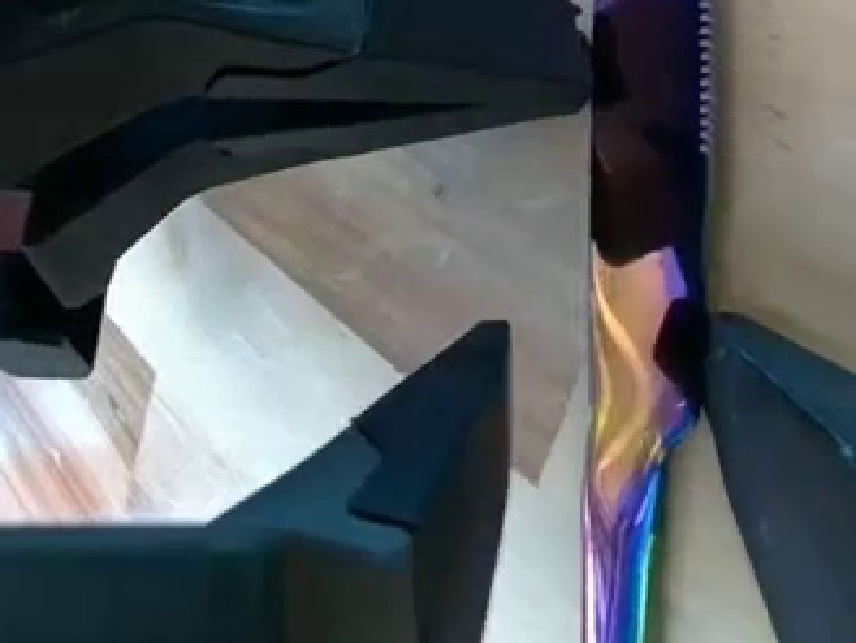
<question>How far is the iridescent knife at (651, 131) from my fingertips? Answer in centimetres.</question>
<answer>3</answer>
